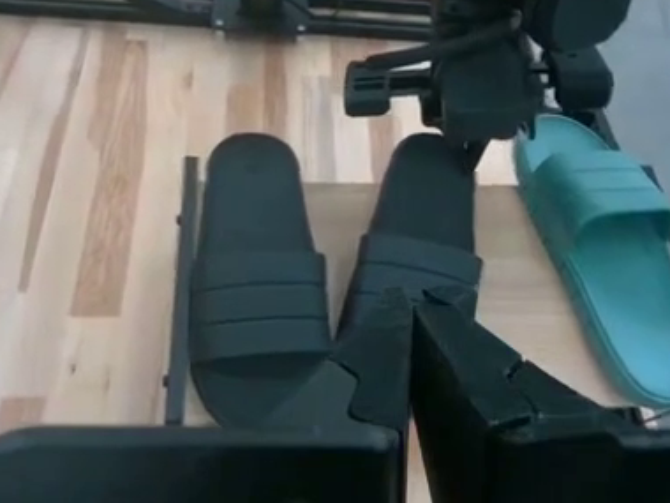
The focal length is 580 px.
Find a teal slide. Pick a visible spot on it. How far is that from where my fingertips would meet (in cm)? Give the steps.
Where the fingertips would meet: at (408, 311), depth ~ 10.9 cm
Teal slide: at (603, 214), depth ~ 43.1 cm
Forward = object depth - fingertip depth = 43.1 - 10.9 = 32.2 cm
Right of the fingertips ~ 17.9 cm
Down from the fingertips ~ -1.8 cm
Total distance = sqrt(forward**2 + right**2 + down**2) = sqrt(32.2**2 + 17.9**2 + (-1.8)**2) = 36.9 cm
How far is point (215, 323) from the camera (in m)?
0.36
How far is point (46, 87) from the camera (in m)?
0.68
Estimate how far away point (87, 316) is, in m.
0.55
